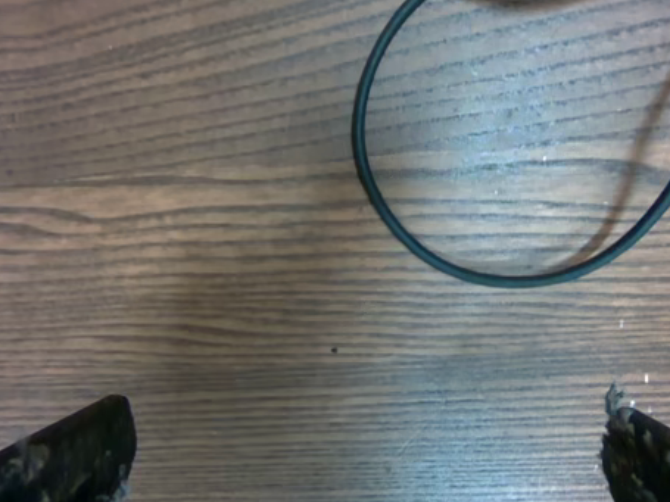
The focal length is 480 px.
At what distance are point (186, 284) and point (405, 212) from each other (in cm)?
8.3

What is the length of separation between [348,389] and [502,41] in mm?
132

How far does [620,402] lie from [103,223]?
198mm

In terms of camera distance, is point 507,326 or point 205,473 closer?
point 507,326

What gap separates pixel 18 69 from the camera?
17.6 cm

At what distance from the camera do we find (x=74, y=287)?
18.4cm

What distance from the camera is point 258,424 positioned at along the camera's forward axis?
0.18m

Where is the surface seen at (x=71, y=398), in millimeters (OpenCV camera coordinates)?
(-100, 56, 191)

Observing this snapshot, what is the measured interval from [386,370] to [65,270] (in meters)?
0.12

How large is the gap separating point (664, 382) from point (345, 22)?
16.8 cm

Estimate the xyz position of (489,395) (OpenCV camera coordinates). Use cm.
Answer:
(5.6, 5.3, 16.9)

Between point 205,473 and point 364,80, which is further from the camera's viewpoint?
point 205,473

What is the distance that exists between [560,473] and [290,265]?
0.413 ft

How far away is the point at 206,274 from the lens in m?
0.18

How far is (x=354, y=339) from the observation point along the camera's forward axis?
173 mm

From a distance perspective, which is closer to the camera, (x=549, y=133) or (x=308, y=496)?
(x=549, y=133)

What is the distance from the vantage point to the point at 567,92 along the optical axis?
15.3 centimetres

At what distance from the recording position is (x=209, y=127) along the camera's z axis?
0.17 meters

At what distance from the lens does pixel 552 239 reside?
0.523ft

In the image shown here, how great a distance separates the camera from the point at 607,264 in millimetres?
158

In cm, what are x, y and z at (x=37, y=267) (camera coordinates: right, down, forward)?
(-10.9, 0.6, 18.5)
